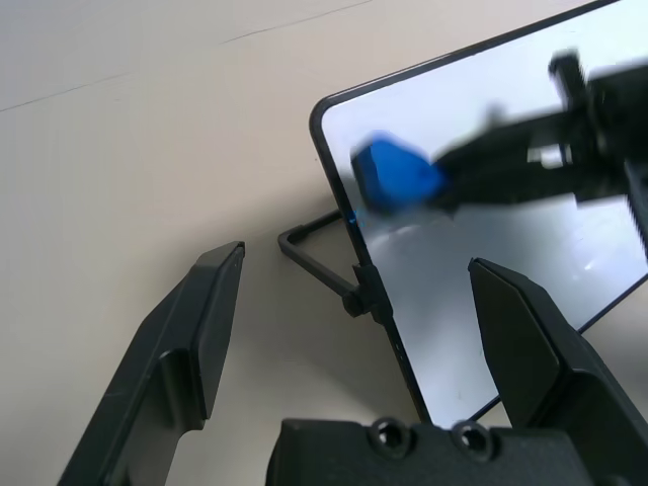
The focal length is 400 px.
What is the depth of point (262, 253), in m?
0.306
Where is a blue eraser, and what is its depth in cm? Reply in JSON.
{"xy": [397, 179], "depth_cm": 19.0}
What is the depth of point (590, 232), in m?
0.282
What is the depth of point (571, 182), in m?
0.182
